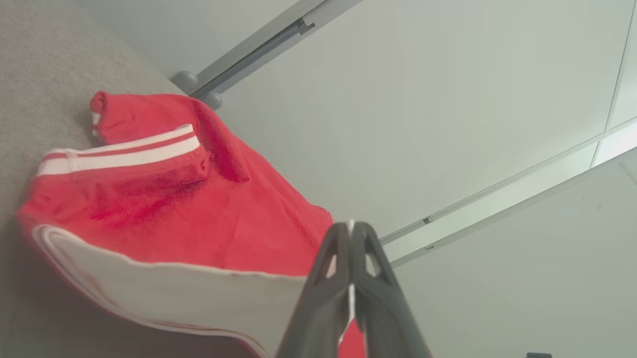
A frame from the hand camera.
The depth of the spot at column 330, row 3 is 69.1 cm.
The camera sees the spot at column 594, row 116 at a depth of 109.6 cm.
The estimated depth of the spot at column 82, row 218 from the camera is 20.3 cm.
The spot at column 330, row 3 and the spot at column 594, row 116 are 102.1 cm apart.
